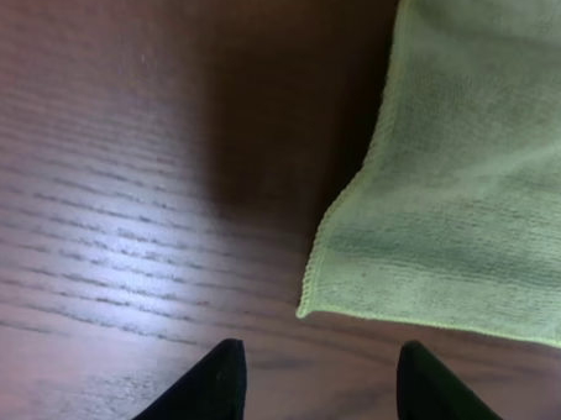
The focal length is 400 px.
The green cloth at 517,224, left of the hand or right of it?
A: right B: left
A
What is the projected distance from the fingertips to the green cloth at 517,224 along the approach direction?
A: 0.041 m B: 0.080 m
B
